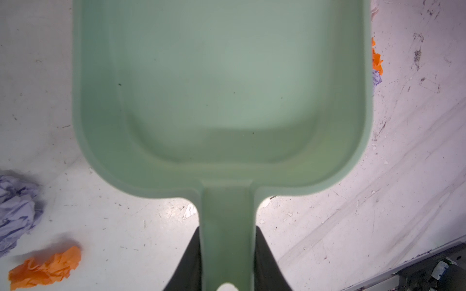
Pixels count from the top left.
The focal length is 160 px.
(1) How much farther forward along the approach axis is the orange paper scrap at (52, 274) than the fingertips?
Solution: 1.7 centimetres
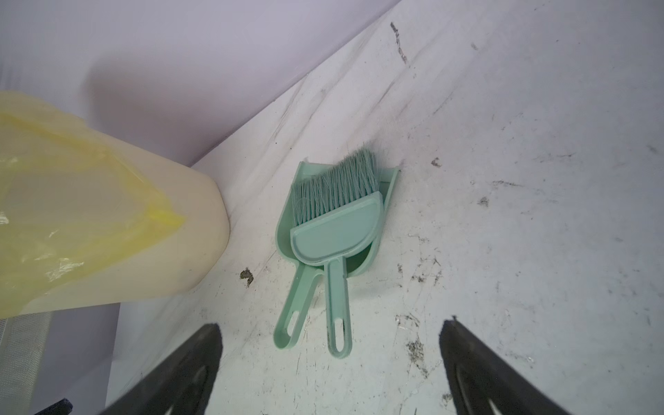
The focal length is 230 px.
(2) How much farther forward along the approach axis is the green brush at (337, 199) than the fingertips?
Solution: 18.0 centimetres
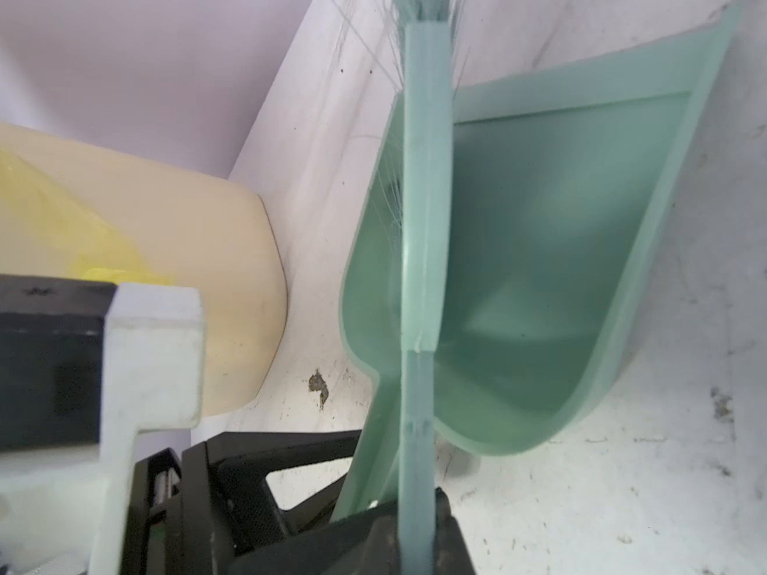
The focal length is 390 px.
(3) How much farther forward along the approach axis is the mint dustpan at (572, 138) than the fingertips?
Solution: 8.0 centimetres
